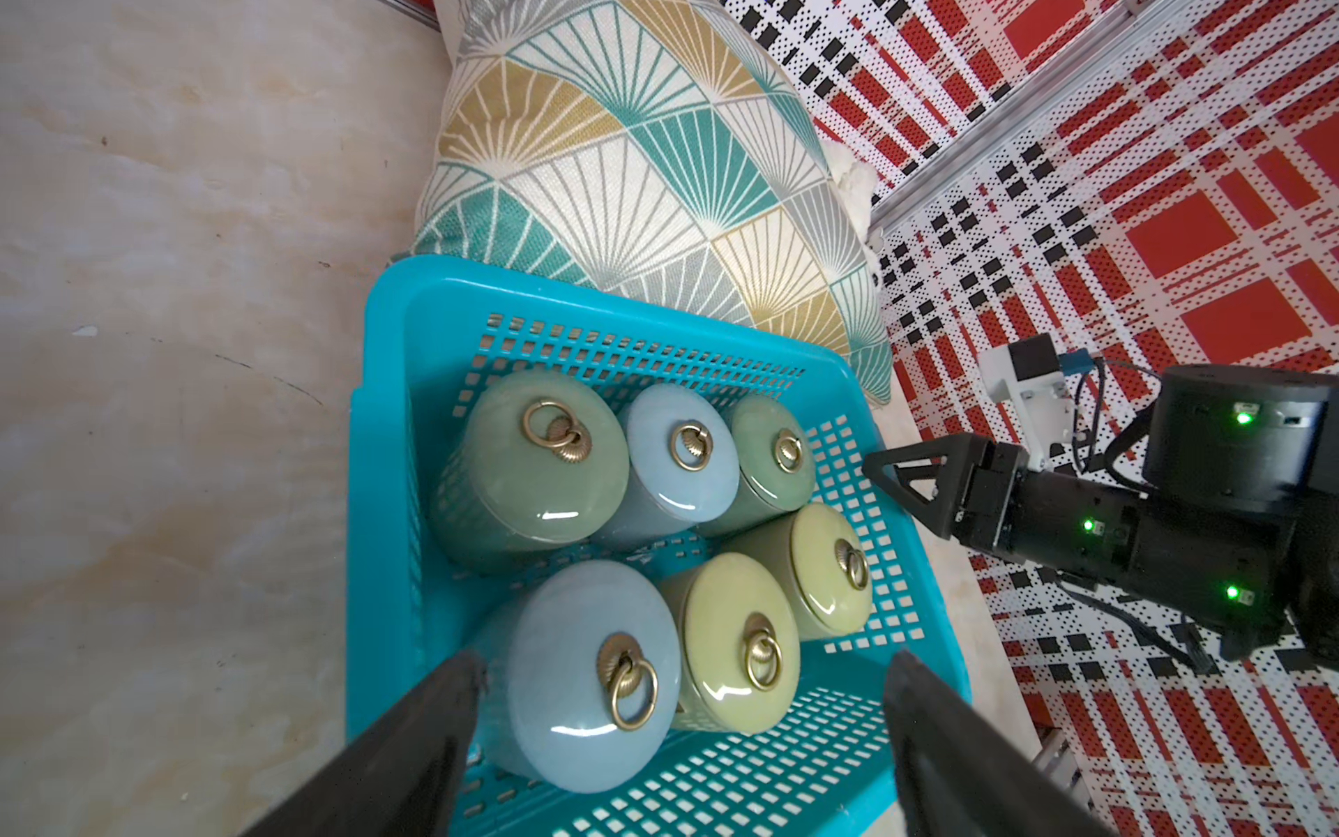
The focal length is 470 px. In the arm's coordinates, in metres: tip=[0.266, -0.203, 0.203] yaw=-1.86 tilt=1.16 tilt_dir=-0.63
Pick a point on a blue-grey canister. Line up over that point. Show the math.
Blue-grey canister: pixel (558, 653)
Where the gripper would land: (487, 705)
Gap right in the picture: about 0.019 m
Gap up in the picture: about 0.016 m
Picture right, in the arm's axes = (cos(yaw), sin(yaw)) = (cos(-1.86), sin(-1.86)) = (-0.285, -0.958)
Picture up, in the arm's axes = (-sin(yaw), cos(yaw)) = (0.958, -0.285)
Move = gap right * picture right + gap up * picture up = 0.019 * (-0.285, -0.958) + 0.016 * (0.958, -0.285) = (0.010, -0.023) m
Target = tip + move = (0.266, -0.203) + (0.010, -0.023) = (0.276, -0.226) m
Distance to move = sqrt(0.010^2 + (-0.023)^2) = 0.025 m
Lined up before moving (within 0.02 m)? 0.025 >= 0.02, so no
